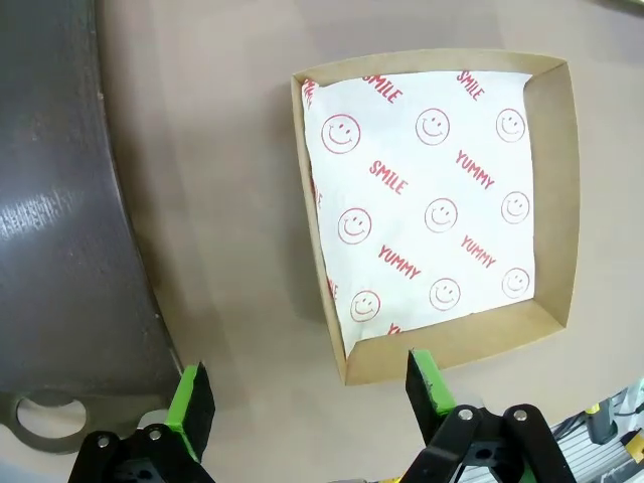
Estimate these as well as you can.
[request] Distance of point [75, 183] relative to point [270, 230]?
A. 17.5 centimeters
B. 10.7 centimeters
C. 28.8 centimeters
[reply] B
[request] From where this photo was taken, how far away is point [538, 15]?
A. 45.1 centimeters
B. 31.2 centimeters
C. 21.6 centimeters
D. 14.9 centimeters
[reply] D
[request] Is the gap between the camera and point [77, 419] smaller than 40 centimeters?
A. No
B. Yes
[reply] B
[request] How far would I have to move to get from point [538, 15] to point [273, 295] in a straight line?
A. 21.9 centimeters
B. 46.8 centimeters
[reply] A
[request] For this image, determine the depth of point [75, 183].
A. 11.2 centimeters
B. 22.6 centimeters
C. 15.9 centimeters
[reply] C
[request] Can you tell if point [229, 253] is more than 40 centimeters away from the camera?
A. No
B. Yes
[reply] A
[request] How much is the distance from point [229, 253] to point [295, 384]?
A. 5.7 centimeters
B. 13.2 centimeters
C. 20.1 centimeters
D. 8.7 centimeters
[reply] D
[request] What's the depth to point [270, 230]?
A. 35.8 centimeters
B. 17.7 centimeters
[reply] B
